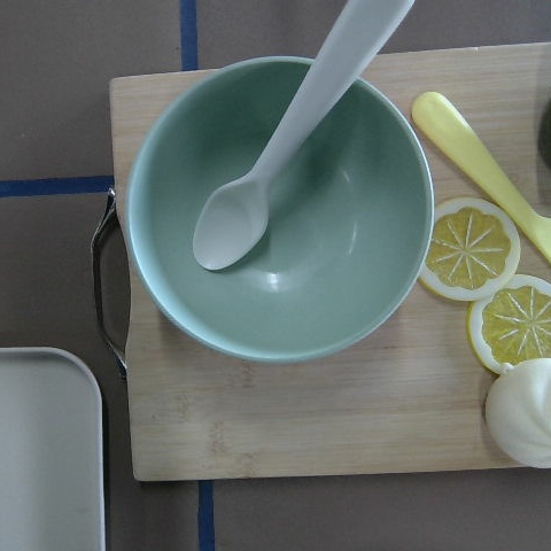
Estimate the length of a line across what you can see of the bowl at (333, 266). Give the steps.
Physical size: about 13.5 cm
Opposite edges: (138, 156), (419, 266)
Size in pixels = sqrt((419 - 138)^2 + (266 - 156)^2) = 302 px
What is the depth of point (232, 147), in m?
0.278
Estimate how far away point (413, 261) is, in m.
0.232
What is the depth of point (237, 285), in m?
0.284
